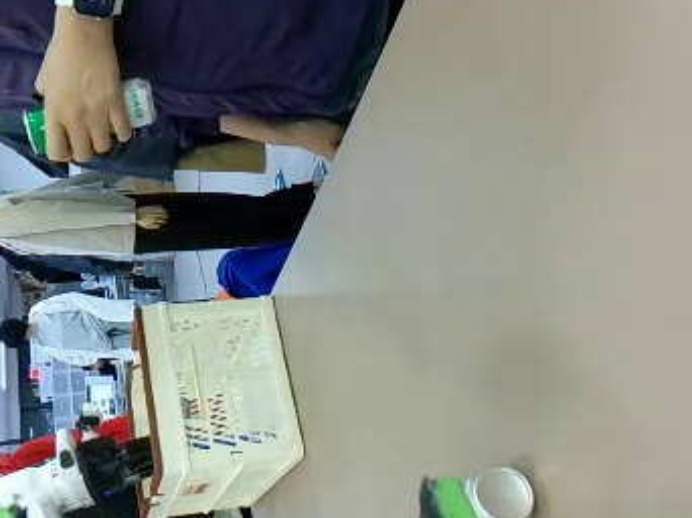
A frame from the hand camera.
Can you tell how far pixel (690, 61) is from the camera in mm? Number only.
343
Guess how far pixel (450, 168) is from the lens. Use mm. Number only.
582
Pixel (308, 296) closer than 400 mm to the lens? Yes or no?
no
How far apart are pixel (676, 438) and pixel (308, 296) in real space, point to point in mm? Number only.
606
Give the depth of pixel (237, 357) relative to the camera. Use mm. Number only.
1013
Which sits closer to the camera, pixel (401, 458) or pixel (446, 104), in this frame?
pixel (446, 104)
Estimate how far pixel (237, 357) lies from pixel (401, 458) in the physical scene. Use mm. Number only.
386
